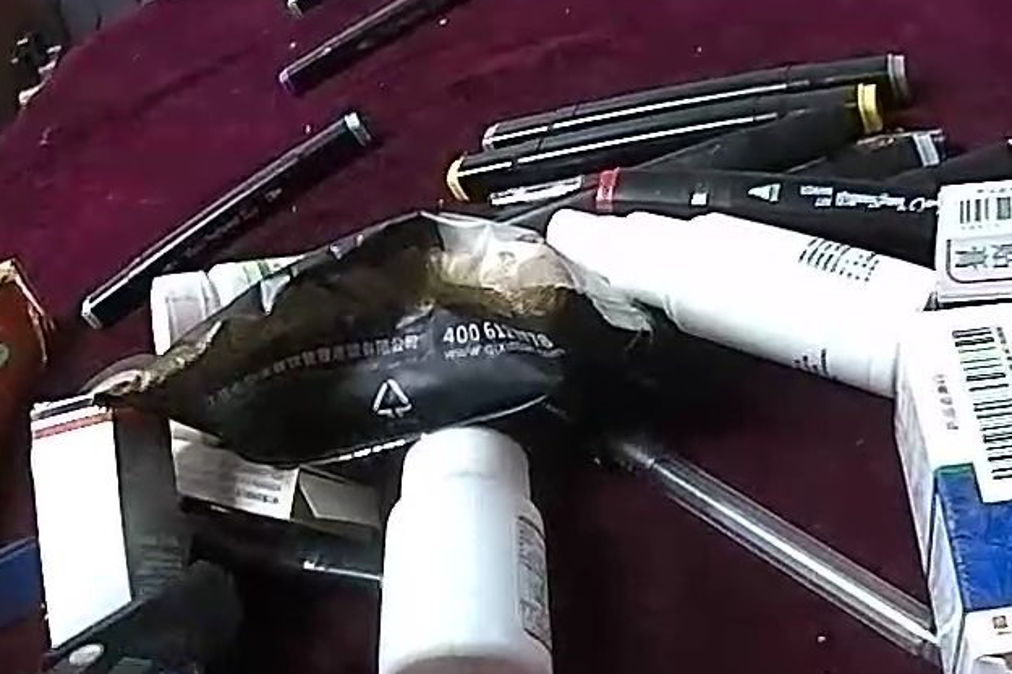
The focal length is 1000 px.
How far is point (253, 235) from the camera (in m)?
0.386
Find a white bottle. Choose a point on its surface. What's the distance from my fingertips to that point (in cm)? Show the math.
Where the fingertips would meet: at (594, 669), depth ≈ 12.9 cm
White bottle: at (468, 580), depth ≈ 19.4 cm
Ahead = object depth - fingertip depth = 19.4 - 12.9 = 6.5 cm
Right of the fingertips ≈ -2.4 cm
Down from the fingertips ≈ 0.0 cm
Distance = √(ahead² + right² + down²) = √(6.5² + (-2.4)² + 0.0²) = 6.9 cm
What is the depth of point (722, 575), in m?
0.208
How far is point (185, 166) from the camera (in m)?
0.469
